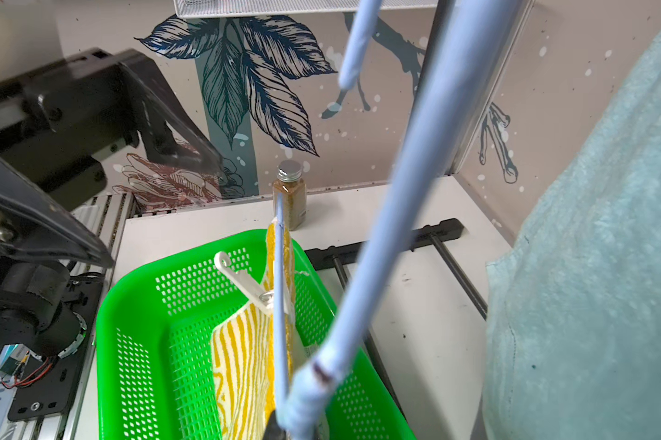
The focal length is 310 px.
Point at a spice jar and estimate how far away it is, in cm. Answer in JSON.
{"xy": [288, 185], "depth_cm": 53.4}
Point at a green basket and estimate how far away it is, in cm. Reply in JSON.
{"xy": [165, 306], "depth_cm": 45.0}
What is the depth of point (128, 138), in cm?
22.2
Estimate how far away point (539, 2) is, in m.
0.500
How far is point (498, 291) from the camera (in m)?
0.389
